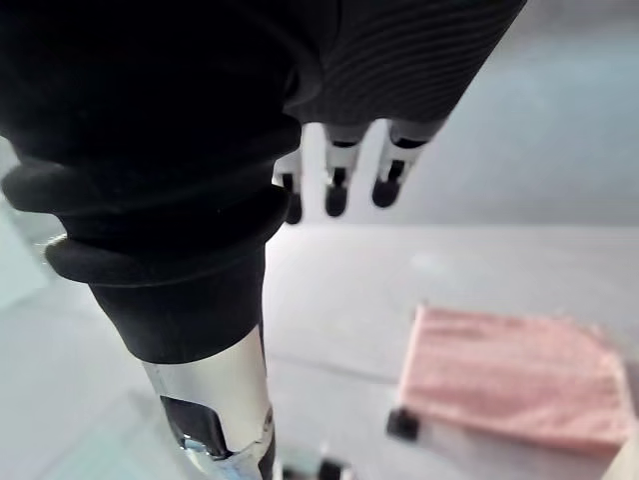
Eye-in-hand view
So how far away from us is the spot at pixel (386, 398) in this picture?
70.1 cm

From where this photo was taken, how far away is the spot at pixel (580, 321)?
79.2 cm

Is the spot at pixel (579, 396) nearer to the point the photo was taken from than the spot at pixel (244, 365)? (Y/N)
N

